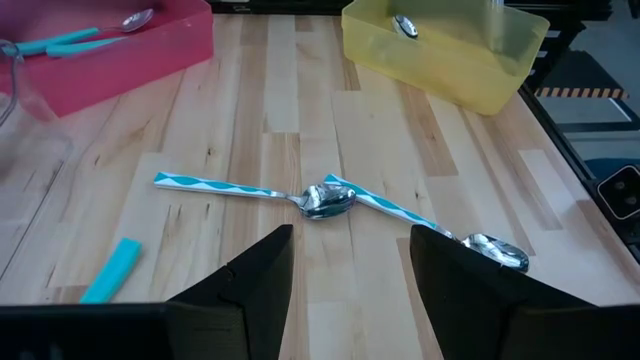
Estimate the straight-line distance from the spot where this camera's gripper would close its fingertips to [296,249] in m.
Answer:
0.195

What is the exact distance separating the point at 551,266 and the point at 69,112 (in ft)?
1.790

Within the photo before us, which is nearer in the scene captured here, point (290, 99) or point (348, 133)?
point (348, 133)

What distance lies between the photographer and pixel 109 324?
0.035 metres

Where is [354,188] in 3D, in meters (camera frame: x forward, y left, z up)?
(0.330, -0.032, -0.005)

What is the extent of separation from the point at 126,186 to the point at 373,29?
352 millimetres

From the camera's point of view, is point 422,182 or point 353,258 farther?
point 422,182

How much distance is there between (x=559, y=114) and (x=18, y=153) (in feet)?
7.175

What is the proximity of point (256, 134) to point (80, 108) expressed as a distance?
216mm

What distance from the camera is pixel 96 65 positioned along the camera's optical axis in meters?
0.367

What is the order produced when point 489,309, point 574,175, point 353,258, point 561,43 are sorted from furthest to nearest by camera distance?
point 561,43
point 574,175
point 353,258
point 489,309

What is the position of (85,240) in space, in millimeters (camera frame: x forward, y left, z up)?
(288, 214, -52)

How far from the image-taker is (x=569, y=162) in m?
0.385

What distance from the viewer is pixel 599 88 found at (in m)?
1.866

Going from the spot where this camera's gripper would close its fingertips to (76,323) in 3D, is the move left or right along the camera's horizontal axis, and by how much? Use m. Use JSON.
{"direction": "left", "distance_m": 0.037}

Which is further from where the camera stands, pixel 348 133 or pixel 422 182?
pixel 348 133

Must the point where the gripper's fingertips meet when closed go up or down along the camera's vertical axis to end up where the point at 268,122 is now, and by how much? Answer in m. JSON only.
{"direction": "up", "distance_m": 0.093}

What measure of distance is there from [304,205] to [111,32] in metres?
0.431

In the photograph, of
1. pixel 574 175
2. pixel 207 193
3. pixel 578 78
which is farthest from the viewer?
pixel 578 78

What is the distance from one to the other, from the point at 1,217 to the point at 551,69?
36.04 inches

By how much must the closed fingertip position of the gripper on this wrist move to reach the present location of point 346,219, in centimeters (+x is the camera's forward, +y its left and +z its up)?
(20.9, -1.3, -1.6)

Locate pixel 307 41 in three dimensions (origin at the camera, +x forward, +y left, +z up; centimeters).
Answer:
(51.2, 2.5, 22.4)

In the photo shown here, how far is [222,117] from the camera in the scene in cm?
39.5

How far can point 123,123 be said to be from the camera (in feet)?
1.242

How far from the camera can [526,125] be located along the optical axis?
421 millimetres

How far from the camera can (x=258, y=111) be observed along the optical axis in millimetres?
406

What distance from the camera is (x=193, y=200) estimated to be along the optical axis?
32.1 centimetres
